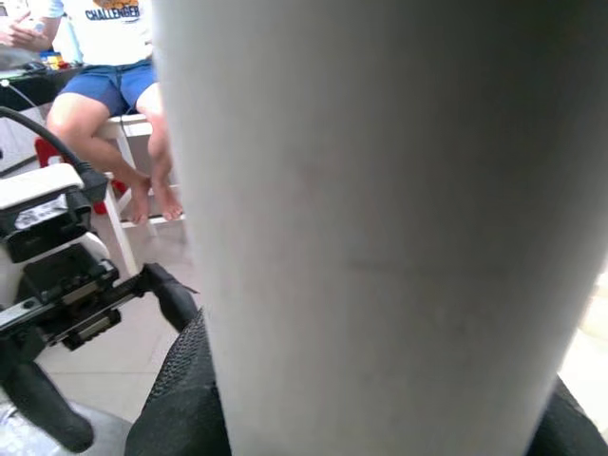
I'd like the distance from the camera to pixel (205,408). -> 63 millimetres
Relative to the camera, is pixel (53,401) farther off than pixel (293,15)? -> Yes
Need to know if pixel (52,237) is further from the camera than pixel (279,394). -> Yes
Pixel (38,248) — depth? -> 208 millimetres
